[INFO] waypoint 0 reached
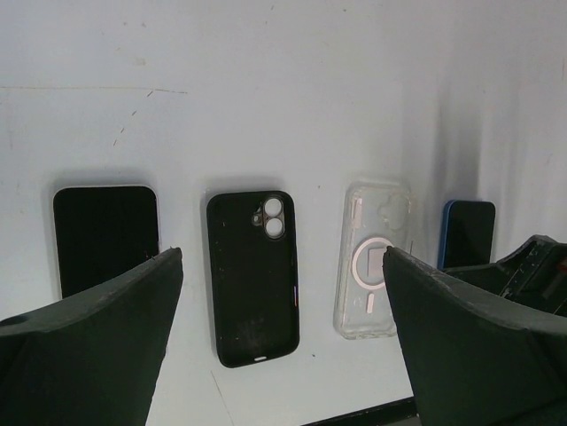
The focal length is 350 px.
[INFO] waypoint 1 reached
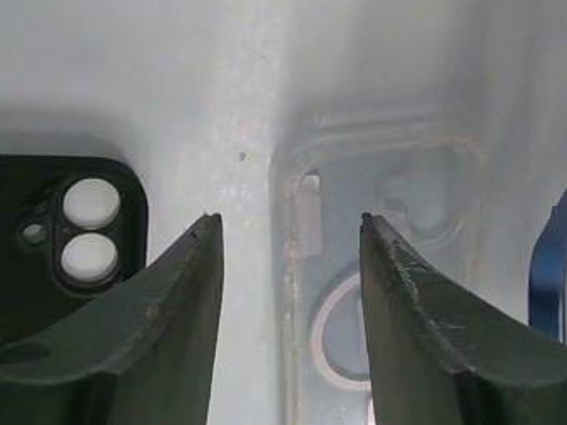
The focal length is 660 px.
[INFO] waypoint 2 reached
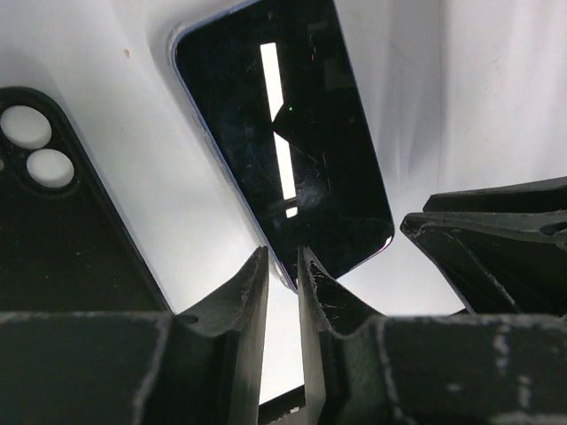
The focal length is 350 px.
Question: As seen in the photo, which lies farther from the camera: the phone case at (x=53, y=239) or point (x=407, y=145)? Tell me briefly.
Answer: It's point (x=407, y=145).

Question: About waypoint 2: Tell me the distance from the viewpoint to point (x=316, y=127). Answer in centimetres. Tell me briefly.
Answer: The camera is 16.6 cm from point (x=316, y=127).

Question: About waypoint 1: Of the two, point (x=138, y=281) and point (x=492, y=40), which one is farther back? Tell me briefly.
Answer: Point (x=492, y=40), I'd say.

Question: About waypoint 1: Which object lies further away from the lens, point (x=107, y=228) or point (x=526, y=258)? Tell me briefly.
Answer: That would be point (x=526, y=258).

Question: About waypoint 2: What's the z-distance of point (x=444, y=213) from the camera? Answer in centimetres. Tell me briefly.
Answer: 17.0 cm, roughly.

